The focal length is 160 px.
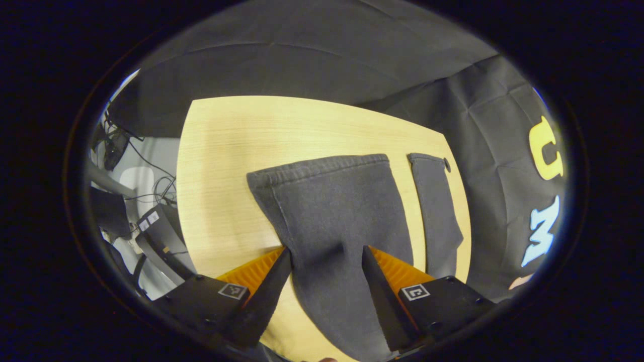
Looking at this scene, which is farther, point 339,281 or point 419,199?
point 419,199

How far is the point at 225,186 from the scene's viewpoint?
144 mm

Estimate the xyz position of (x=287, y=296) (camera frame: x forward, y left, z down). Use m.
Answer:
(0.136, 0.040, 0.143)

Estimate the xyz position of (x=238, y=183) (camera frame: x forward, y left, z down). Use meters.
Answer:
(0.151, 0.088, -0.001)

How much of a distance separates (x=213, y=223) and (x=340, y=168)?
16.3 centimetres

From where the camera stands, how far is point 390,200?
22.5cm

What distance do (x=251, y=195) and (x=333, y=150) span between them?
12.3 centimetres

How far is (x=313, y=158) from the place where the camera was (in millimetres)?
194

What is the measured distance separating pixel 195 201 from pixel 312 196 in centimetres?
12.7

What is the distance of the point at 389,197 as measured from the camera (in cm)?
22.5

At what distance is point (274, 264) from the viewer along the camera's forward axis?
11.1cm

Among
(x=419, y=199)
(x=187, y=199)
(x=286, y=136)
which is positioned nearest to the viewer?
(x=187, y=199)

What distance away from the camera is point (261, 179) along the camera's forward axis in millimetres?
153

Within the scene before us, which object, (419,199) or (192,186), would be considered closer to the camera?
(192,186)

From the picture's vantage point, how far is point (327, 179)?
185 millimetres

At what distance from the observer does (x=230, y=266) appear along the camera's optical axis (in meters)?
0.123

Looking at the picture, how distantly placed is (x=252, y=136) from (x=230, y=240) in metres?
0.133

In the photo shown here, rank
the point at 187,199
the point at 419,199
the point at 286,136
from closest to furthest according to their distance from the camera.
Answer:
the point at 187,199, the point at 286,136, the point at 419,199

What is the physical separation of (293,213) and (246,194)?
5.4 centimetres

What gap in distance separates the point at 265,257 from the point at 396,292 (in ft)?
0.350

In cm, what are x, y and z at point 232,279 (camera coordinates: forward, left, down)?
(7.3, 5.7, 6.9)

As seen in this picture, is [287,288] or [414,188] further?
[414,188]

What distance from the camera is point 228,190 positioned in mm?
144
